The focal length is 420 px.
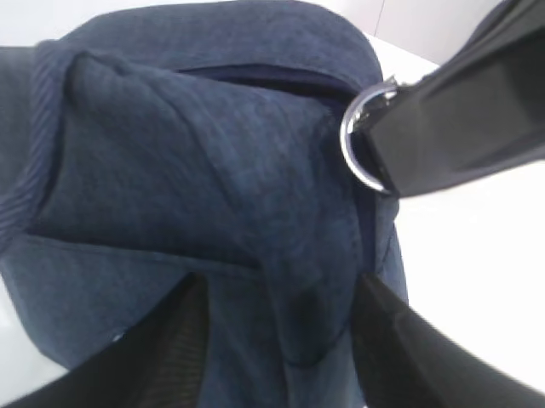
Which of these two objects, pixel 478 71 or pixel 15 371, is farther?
pixel 15 371

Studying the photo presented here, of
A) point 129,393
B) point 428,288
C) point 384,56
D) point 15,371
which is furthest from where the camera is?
point 384,56

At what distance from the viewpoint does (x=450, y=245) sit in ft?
1.229

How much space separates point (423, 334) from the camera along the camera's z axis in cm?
8.4

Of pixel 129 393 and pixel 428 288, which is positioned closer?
pixel 129 393

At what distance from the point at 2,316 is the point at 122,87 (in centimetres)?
25.9

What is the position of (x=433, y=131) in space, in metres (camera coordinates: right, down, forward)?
(0.040, -0.015, 0.104)

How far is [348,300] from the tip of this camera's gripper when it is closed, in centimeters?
1.9

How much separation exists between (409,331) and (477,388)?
0.065 feet

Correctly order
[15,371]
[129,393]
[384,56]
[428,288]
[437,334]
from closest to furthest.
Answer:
[129,393]
[437,334]
[15,371]
[428,288]
[384,56]

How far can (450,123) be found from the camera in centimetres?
10.4

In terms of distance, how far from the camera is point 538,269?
1.195 feet

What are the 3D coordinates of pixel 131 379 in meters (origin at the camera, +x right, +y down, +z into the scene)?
(-0.023, 0.031, 0.068)

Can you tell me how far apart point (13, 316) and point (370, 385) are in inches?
10.94

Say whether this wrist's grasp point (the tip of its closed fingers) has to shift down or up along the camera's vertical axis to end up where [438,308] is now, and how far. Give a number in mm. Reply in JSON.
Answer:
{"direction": "down", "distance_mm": 56}

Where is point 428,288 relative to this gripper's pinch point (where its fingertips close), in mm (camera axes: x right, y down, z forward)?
(122, 43, 218)

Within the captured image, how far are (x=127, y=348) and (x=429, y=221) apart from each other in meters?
0.360

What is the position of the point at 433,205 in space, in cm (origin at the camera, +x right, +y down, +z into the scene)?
(15.6, 1.4, 41.1)

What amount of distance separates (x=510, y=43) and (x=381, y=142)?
36 millimetres

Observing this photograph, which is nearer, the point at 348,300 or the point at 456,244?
the point at 348,300

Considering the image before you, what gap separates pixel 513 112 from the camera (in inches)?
4.01

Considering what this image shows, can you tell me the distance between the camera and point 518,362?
299 mm

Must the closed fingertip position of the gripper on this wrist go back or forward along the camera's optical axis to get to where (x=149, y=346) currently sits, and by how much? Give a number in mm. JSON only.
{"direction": "back", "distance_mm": 40}

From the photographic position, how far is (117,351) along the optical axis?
0.078 m

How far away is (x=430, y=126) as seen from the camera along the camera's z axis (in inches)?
4.09

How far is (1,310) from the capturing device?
0.291 m

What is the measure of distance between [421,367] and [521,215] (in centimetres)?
40.3
